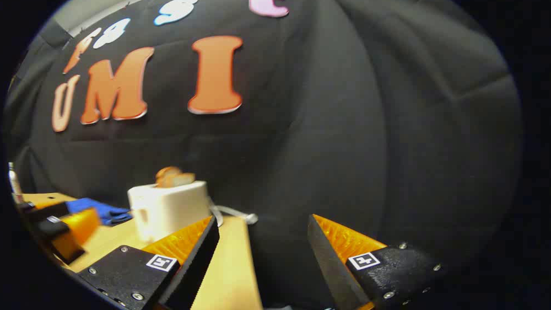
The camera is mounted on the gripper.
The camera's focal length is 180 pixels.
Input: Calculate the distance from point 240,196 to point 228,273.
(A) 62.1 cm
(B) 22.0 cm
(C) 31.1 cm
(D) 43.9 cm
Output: C
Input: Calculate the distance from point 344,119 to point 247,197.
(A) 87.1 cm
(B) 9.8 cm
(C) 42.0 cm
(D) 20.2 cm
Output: C
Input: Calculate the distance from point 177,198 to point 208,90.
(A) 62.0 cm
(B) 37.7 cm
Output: B
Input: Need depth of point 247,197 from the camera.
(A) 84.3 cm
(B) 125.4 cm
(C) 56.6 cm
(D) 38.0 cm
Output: C
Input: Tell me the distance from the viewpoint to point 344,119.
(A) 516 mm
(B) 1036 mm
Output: A
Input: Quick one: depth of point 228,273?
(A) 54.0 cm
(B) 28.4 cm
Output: B
